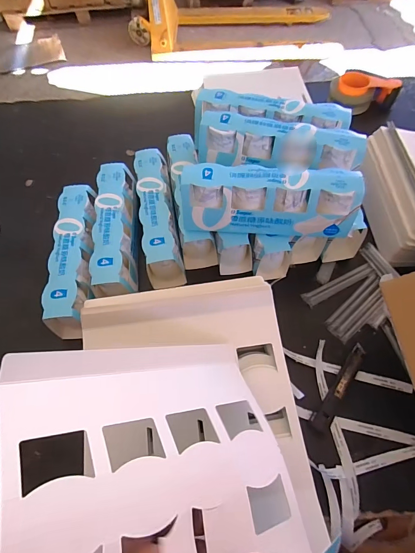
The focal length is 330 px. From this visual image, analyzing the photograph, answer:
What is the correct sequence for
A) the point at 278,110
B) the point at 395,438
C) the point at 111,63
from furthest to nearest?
the point at 111,63, the point at 278,110, the point at 395,438

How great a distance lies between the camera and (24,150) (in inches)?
31.68

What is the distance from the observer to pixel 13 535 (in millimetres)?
215

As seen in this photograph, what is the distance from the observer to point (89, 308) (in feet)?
1.539

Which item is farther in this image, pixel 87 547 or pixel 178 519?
pixel 178 519

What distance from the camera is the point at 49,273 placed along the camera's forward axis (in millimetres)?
540

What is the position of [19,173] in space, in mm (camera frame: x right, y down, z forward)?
(-435, -238, 769)

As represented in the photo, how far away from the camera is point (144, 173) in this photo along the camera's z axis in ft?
2.102

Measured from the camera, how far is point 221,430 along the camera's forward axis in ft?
1.160

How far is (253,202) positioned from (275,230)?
6.7cm

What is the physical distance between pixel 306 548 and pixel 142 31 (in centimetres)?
271.7

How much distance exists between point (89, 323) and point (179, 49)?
2.367 meters

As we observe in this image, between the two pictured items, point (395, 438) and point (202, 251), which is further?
point (202, 251)

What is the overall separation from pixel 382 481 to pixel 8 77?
109.43 inches

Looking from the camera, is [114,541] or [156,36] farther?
[156,36]

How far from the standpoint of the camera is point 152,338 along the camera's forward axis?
0.489 m

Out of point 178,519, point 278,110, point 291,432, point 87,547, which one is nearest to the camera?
point 87,547

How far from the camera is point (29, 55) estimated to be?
2.247 meters

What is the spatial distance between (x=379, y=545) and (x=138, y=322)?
0.515 meters

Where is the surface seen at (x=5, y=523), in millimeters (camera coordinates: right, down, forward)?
(-131, 160, 216)

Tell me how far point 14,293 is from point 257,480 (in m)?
0.575

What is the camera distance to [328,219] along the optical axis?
1.702ft

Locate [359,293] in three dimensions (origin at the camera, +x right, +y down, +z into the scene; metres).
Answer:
(0.275, 0.031, 0.603)
